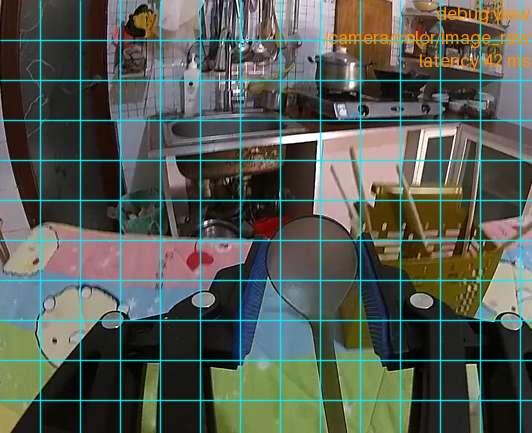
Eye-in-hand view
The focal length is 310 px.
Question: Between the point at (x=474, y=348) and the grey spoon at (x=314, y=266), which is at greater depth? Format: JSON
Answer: {"estimate": "grey spoon at (x=314, y=266)"}

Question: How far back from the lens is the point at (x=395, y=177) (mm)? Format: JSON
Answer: {"estimate_mm": 1471}

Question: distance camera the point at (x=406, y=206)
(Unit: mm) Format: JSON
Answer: {"estimate_mm": 300}

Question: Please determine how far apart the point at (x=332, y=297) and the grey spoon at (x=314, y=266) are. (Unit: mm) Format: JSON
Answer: {"estimate_mm": 14}

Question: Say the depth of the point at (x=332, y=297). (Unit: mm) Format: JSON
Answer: {"estimate_mm": 109}

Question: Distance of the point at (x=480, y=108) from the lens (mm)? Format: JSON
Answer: {"estimate_mm": 1478}

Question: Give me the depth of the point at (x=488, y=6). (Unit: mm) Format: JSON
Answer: {"estimate_mm": 1326}

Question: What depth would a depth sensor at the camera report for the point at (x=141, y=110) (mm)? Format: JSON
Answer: {"estimate_mm": 1357}

